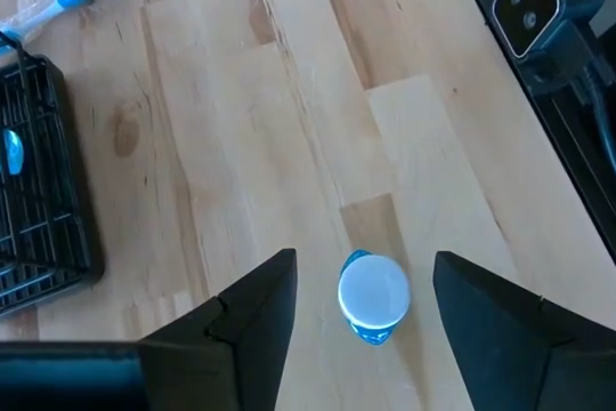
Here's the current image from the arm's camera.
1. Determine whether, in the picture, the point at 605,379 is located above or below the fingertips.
below
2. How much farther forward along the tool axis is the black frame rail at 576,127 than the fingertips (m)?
0.128m
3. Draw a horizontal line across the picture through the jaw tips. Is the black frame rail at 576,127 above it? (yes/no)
yes
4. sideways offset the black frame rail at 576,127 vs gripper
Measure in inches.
right 5.4in
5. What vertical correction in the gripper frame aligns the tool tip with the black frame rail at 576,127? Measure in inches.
up 1.0in
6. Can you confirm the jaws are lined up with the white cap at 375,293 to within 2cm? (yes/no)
yes
